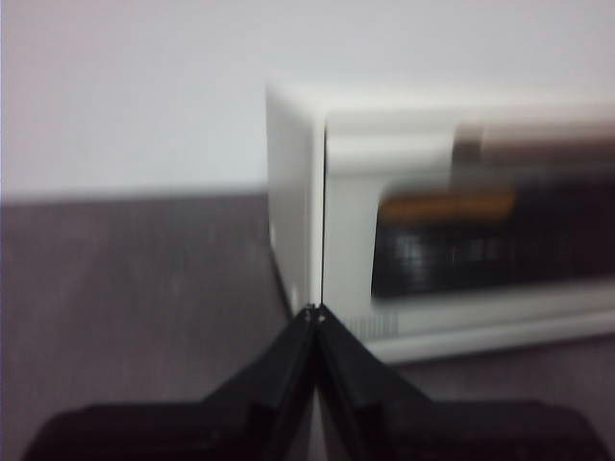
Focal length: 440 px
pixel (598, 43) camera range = 29.7 in
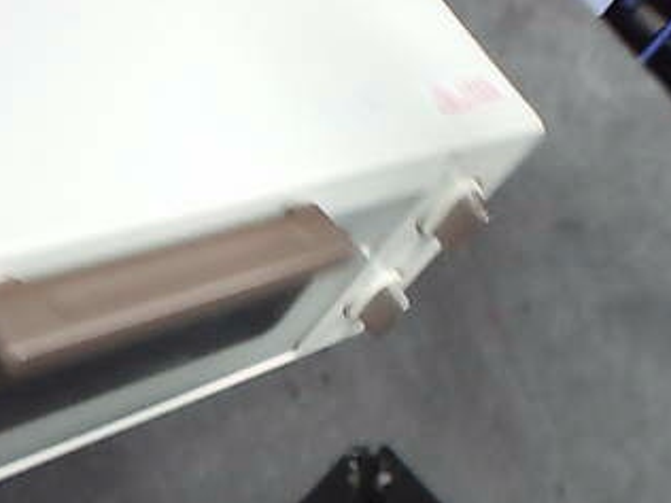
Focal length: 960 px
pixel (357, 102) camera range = 15.0 in
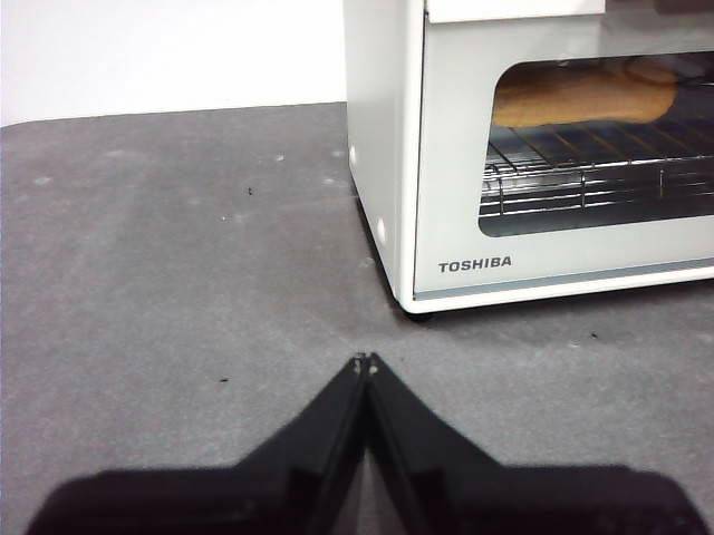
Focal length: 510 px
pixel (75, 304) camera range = 13.0 in
